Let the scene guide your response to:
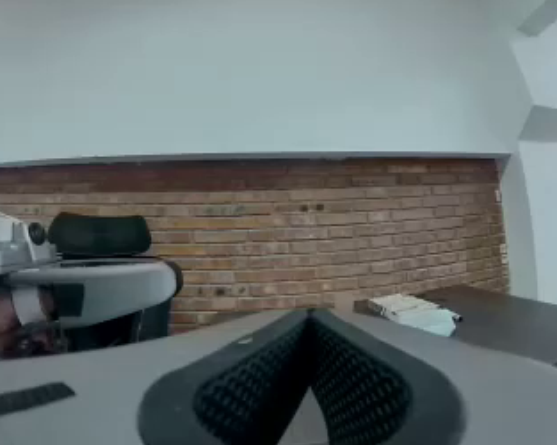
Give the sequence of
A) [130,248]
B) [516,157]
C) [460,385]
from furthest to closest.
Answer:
[516,157]
[130,248]
[460,385]

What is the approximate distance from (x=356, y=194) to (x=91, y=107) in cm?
134.5

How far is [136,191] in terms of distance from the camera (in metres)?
1.223

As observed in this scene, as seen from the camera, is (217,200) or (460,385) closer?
(460,385)

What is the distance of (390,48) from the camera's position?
3.632ft

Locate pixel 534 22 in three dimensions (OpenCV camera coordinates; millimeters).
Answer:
(1383, -1042, 802)

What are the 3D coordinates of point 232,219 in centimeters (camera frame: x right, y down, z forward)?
(-20.8, -1.0, 121.7)

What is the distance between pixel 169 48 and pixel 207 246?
0.966 meters

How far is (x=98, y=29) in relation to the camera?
111.7cm

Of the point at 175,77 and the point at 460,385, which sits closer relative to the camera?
the point at 460,385

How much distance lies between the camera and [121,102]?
3.618ft

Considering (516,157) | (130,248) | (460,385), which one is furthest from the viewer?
(516,157)

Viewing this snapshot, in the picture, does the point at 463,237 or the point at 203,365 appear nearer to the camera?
the point at 203,365

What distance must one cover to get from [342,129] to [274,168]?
35.9 centimetres

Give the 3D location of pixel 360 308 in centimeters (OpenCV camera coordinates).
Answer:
(33.7, 37.4, 110.2)

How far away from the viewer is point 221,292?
120.2cm

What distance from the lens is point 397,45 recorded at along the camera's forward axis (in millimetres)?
1107

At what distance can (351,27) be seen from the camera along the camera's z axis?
43.80 inches

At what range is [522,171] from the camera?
3.396 feet

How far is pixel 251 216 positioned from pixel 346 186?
1.506ft

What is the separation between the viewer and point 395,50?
1.106 metres

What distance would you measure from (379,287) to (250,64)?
1.203 m

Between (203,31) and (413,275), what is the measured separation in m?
1.589
